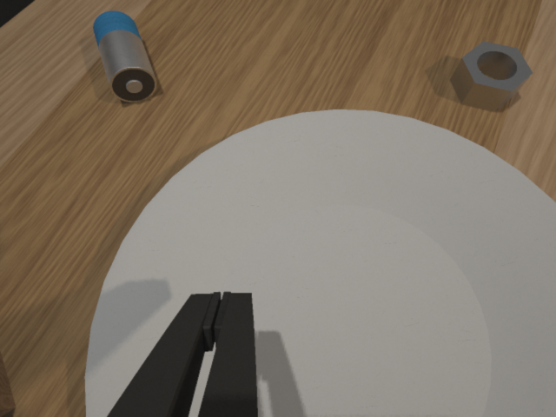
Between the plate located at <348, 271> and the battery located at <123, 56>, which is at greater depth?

The battery

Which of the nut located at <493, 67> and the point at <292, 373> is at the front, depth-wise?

The point at <292, 373>

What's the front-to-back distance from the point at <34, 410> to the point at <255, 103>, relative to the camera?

About 5.9 cm

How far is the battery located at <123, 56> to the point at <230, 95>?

About 6.2 cm

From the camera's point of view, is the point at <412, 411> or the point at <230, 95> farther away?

The point at <230, 95>

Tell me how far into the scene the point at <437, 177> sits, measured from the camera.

About 16.8 cm

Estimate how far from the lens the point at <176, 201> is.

About 16.4 cm

